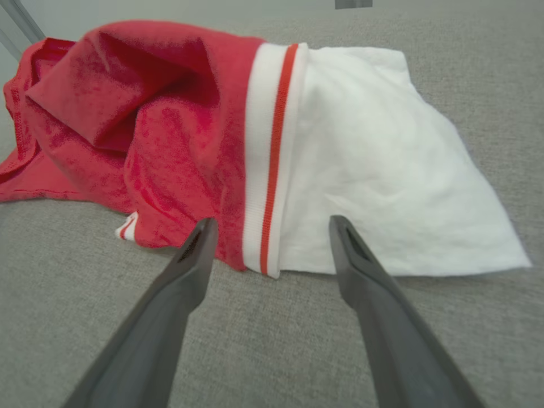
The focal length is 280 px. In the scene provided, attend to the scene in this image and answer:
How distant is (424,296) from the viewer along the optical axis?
113 millimetres

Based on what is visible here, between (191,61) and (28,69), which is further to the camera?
(28,69)

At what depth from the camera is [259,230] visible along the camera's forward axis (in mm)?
119

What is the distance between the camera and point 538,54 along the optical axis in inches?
7.28

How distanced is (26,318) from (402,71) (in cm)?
24.9

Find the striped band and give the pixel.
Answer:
[268, 164]

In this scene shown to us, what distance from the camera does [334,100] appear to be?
9.8 centimetres

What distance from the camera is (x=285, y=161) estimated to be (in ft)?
0.35

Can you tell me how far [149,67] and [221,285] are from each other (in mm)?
107

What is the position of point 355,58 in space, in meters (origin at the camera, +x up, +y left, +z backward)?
(0.064, -0.037, -0.124)

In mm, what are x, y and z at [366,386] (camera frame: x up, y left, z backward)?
(-67, -35, -102)

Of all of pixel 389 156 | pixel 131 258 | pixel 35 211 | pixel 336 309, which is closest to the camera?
pixel 389 156

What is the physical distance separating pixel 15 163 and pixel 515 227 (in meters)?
0.36

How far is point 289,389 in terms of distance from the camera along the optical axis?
10.7cm

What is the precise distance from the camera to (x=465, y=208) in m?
0.09

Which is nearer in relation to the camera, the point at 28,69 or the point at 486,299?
the point at 486,299

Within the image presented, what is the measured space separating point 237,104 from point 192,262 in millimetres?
56

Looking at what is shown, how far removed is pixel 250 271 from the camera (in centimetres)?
13.5
